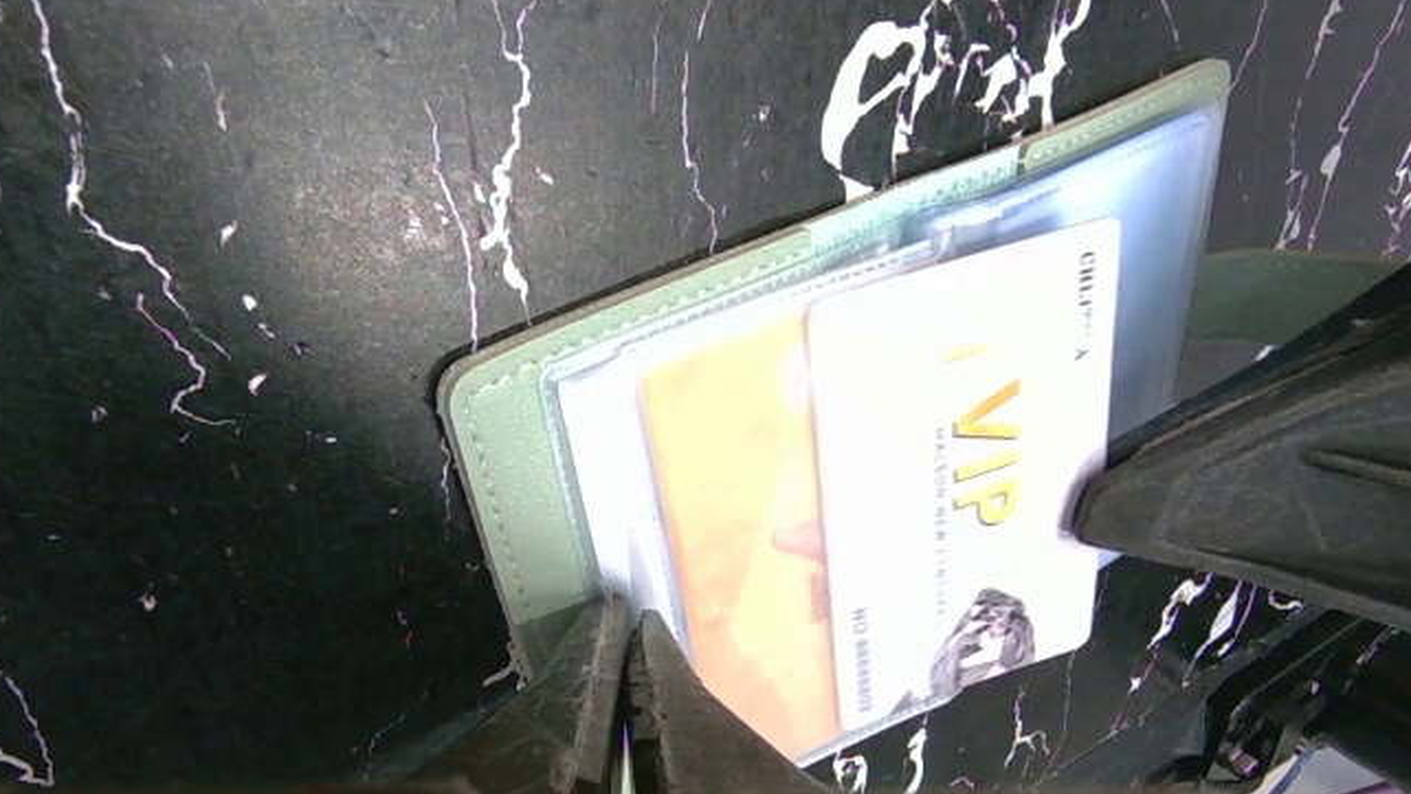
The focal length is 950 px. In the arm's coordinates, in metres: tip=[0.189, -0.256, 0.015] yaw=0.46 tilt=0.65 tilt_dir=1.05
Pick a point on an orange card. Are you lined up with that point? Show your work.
Orange card: pixel (721, 524)
Spot straight below the gripper: (606, 610)
Error right in the image ~ 0.016 m
Error up in the image ~ 0.015 m
Image right, in the arm's axes = (cos(yaw), sin(yaw)) = (cos(0.46), sin(0.46)) = (0.896, 0.444)
Image up, in the arm's axes = (-sin(yaw), cos(yaw)) = (-0.444, 0.896)
Move = error right * image right + error up * image up = 0.016 * (0.896, 0.444) + 0.015 * (-0.444, 0.896) = (0.008, 0.021) m
Goal = tip + move = (0.189, -0.256) + (0.008, 0.021) = (0.197, -0.235) m
Length of the move = sqrt(0.008**2 + 0.021**2) = 0.022 m
Lined up (within 0.02 m)? 0.022 >= 0.02, so no
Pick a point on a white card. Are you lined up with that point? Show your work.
White card: pixel (963, 480)
Spot straight below the gripper: (606, 610)
Error right in the image ~ 0.060 m
Error up in the image ~ 0.014 m
Image right, in the arm's axes = (cos(yaw), sin(yaw)) = (cos(0.46), sin(0.46)) = (0.896, 0.444)
Image up, in the arm's axes = (-sin(yaw), cos(yaw)) = (-0.444, 0.896)
Move = error right * image right + error up * image up = 0.060 * (0.896, 0.444) + 0.014 * (-0.444, 0.896) = (0.048, 0.039) m
Goal = tip + move = (0.189, -0.256) + (0.048, 0.039) = (0.237, -0.217) m
Length of the move = sqrt(0.048**2 + 0.039**2) = 0.062 m
Lined up (within 0.02 m)? 0.062 >= 0.02, so no
